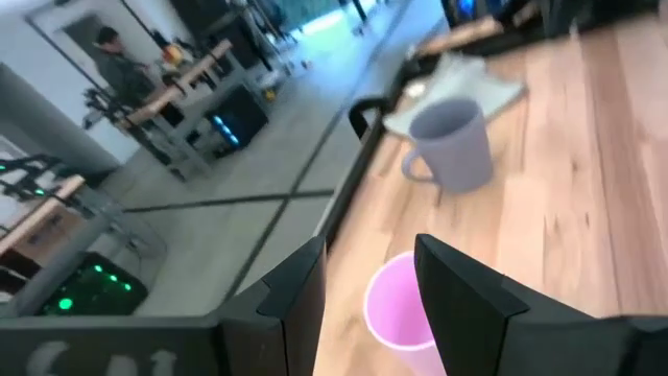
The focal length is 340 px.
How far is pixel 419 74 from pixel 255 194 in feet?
6.627

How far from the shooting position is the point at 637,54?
456 mm

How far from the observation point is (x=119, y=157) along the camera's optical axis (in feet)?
16.170

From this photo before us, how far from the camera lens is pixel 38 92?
3972 millimetres

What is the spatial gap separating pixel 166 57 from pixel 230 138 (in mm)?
946

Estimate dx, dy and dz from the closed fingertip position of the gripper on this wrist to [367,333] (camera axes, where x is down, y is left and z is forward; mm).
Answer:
(137, -23, 261)

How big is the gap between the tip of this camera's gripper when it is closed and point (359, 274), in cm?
33.7

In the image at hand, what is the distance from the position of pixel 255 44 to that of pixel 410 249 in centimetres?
435.3

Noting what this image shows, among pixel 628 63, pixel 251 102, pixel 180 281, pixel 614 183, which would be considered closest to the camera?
pixel 614 183

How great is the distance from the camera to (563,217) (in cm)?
35.0

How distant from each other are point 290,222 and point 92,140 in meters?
4.138

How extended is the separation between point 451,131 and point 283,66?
4233mm

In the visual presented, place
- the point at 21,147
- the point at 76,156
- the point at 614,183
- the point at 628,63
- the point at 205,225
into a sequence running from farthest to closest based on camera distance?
1. the point at 76,156
2. the point at 21,147
3. the point at 205,225
4. the point at 628,63
5. the point at 614,183

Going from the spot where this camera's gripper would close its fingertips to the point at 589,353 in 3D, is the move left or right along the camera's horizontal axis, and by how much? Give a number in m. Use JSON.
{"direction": "right", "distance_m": 0.021}

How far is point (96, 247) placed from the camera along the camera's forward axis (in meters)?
2.679

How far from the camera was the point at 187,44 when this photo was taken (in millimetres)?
3226

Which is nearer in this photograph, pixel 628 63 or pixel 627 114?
pixel 627 114

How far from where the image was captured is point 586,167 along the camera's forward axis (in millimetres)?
376

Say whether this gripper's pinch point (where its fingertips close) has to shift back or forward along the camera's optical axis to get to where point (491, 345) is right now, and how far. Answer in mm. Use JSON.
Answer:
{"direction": "back", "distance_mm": 47}

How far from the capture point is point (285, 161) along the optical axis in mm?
2689

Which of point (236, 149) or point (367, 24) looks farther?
point (367, 24)

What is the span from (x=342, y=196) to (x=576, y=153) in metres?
0.318

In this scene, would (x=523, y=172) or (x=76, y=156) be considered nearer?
(x=523, y=172)

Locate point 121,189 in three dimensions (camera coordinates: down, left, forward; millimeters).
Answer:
(-26, 2989, 4646)

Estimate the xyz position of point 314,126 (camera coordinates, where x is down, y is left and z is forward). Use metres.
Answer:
(-0.547, 0.193, 2.873)

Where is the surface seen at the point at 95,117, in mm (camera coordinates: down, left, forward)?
(-708, 2318, 3207)

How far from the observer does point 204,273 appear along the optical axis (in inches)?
85.53
